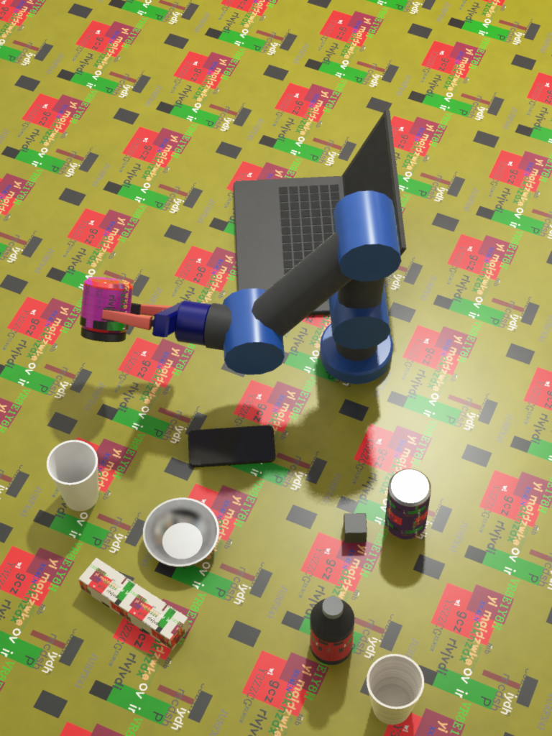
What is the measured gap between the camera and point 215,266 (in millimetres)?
2643

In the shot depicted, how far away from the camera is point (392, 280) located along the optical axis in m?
2.619

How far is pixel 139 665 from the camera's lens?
2.233 meters

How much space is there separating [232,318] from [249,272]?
1.062 feet

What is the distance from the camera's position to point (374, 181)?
2587 millimetres

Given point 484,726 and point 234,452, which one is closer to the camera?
point 484,726

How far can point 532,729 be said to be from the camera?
2.170m

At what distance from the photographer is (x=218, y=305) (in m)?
2.333

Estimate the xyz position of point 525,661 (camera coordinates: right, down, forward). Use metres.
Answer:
(0.379, 0.446, 2.227)

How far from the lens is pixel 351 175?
8.840 ft

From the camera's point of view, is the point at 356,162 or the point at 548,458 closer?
the point at 548,458

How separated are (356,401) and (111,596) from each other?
53.8 centimetres

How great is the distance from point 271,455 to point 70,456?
33.0 cm

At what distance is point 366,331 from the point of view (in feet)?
7.823

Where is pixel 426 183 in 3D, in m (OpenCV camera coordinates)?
(0.281, -0.344, 2.739)

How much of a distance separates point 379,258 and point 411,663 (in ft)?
1.977

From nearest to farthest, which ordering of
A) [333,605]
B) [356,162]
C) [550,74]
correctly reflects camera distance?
[333,605] < [356,162] < [550,74]
